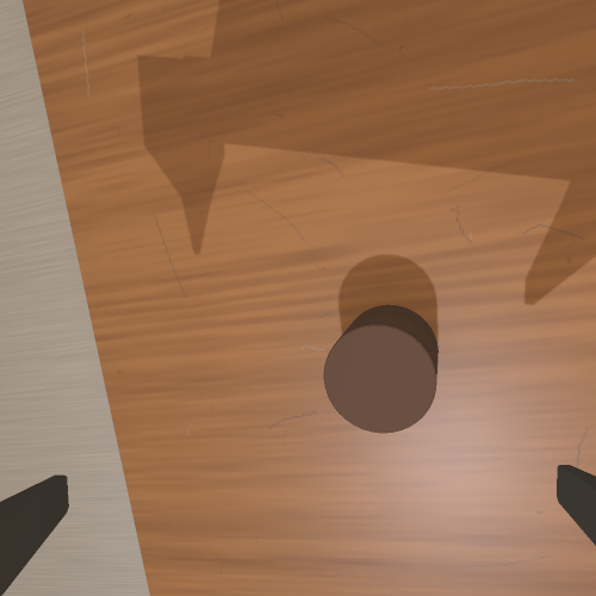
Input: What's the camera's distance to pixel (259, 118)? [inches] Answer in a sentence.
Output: The estimated depth of pixel (259, 118) from the camera is 7in.
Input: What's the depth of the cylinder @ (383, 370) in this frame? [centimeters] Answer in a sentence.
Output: From where the picture was taken, the cylinder @ (383, 370) is about 15cm away.
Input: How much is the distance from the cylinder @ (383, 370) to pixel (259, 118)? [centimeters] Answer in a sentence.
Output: Between the cylinder @ (383, 370) and pixel (259, 118), the distance is 10cm.
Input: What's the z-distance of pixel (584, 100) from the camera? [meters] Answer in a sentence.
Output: Measured from the camera, pixel (584, 100) is 0.15m away.
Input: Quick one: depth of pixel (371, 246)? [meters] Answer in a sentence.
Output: In this image, the depth of pixel (371, 246) is roughly 0.18m.
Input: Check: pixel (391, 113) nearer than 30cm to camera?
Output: Yes
